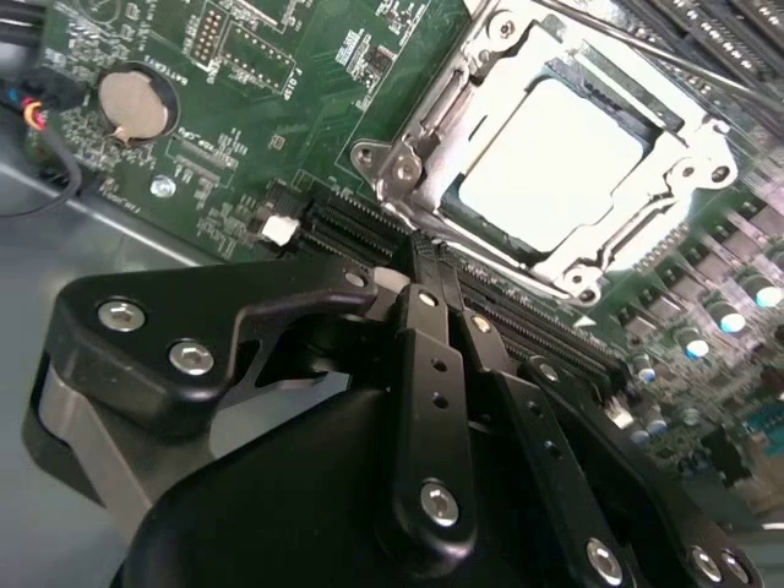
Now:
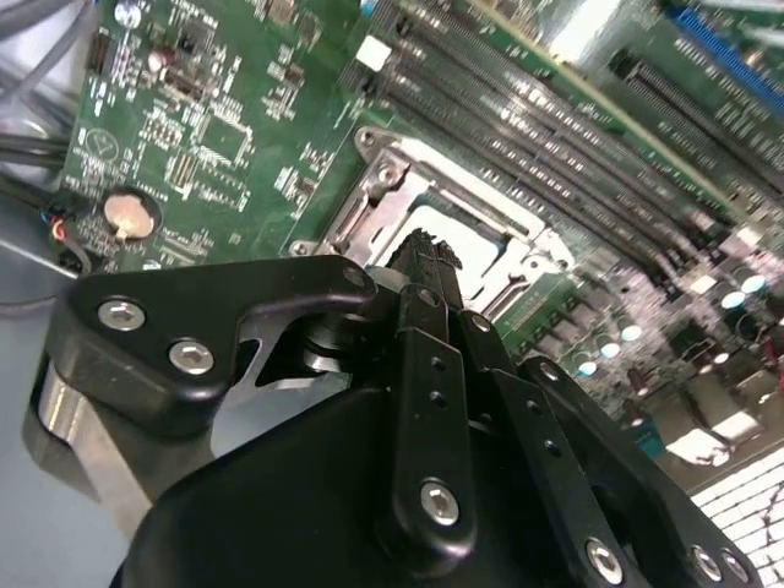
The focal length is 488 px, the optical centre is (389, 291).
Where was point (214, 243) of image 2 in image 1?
[249, 148]
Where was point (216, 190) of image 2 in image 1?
[254, 67]
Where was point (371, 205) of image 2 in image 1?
[474, 82]
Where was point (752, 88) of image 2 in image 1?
out of view
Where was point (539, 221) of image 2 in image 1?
[699, 109]
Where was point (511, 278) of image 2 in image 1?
[650, 196]
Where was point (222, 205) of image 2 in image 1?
[262, 90]
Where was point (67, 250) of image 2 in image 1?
[50, 156]
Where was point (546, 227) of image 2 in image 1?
[709, 118]
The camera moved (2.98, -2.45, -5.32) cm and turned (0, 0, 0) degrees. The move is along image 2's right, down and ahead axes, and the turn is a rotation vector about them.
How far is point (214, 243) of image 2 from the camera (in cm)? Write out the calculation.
Match in image 1: (249, 148)
Lens distortion: small
Corrected for the turn = (249, 148) rotated by (0, 0, 0) degrees = (249, 148)
Disparity in y = 148 − 243 = -95 px
Pixels from centre = 148 − 291 = -143 px
Depth = (focal length × move down − pixels from centre × move ahead) / disparity = (488 × (-2.45) − (-143) × (-5.32)) / (-95) = (-1195.6 − 760.76) / (-95) = -1956.36 / (-95) = 20.6 cm
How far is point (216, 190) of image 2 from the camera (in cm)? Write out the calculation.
Match in image 1: (254, 67)
Lens distortion: small
Corrected for the turn = (254, 67) rotated by (0, 0, 0) degrees = (254, 67)
Disparity in y = 67 − 190 = -123 px
Pixels from centre = 67 − 291 = -224 px
Depth = (focal length × move down − pixels from centre × move ahead) / disparity = (488 × (-2.45) − (-224) × (-5.32)) / (-123) = (-1195.6 − 1191.68) / (-123) = -2387.28 / (-123) = 19.4 cm
